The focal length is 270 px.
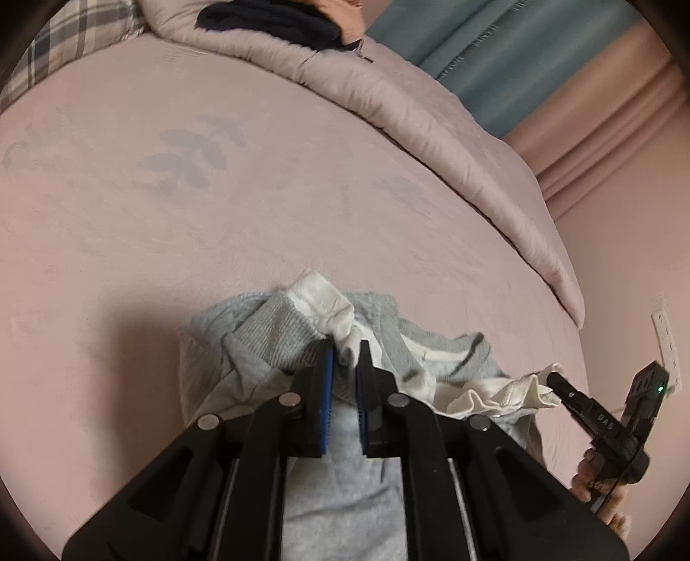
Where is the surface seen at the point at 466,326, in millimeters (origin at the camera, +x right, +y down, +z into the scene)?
(144, 51, 288)

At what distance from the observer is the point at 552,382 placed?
8.09 inches

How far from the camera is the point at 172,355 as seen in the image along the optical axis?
4.94 inches

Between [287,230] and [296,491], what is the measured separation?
0.188m

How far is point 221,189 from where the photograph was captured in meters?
0.194

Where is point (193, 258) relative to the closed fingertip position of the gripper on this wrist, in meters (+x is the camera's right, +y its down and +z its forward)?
(-0.103, -0.052, 0.028)

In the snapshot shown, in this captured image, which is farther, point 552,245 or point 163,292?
point 552,245

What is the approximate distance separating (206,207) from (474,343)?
0.965 ft

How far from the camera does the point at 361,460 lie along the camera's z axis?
0.122m

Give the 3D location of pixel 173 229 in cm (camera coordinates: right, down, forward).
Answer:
(-12.3, -3.8, 15.7)

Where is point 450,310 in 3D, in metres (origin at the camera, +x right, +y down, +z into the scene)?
(0.119, 0.031, 0.283)

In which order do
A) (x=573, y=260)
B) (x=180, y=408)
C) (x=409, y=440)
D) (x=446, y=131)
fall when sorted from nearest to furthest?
(x=409, y=440), (x=180, y=408), (x=446, y=131), (x=573, y=260)

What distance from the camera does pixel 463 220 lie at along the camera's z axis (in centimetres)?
42.3

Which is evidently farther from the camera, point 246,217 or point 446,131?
point 446,131

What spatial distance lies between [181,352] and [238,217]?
11.4cm

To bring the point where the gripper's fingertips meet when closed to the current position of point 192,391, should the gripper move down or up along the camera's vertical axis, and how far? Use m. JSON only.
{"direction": "down", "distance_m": 0.021}

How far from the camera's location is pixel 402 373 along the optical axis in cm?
19.8

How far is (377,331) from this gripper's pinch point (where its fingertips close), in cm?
7.3

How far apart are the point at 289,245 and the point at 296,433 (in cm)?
16.3

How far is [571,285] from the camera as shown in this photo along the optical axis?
0.614 metres

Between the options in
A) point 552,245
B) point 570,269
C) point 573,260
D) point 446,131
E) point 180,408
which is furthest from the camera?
point 573,260

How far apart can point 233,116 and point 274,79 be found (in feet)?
0.556

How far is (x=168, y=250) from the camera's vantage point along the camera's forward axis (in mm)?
149

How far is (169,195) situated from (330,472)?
0.218 metres

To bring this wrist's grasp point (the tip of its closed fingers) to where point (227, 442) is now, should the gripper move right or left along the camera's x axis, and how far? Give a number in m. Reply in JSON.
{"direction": "left", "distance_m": 0.033}

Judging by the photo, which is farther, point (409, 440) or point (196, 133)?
point (196, 133)

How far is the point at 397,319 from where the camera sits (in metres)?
0.221
